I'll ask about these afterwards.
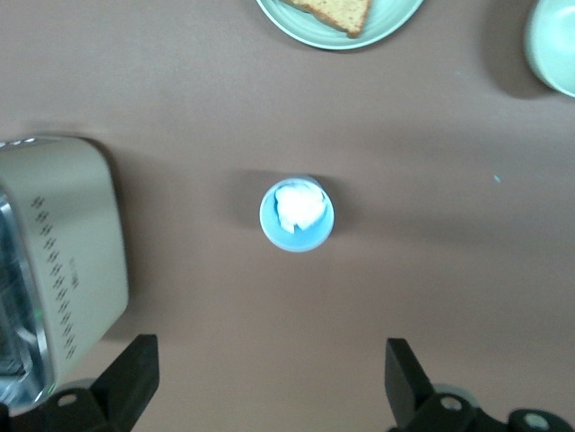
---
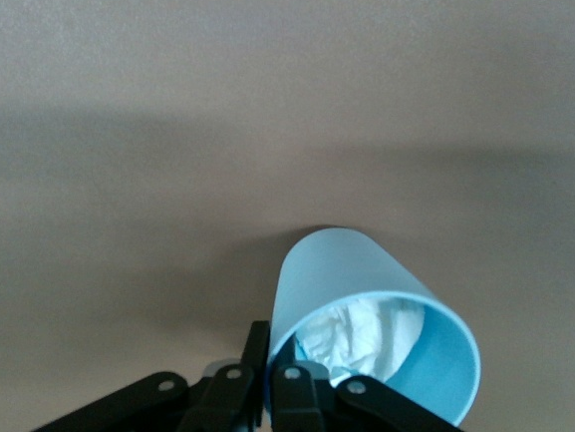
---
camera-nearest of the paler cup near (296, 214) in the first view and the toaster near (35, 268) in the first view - the toaster
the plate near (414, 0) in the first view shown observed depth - 15.4 inches
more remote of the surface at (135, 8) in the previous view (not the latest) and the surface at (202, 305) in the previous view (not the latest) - the surface at (202, 305) in the previous view (not the latest)
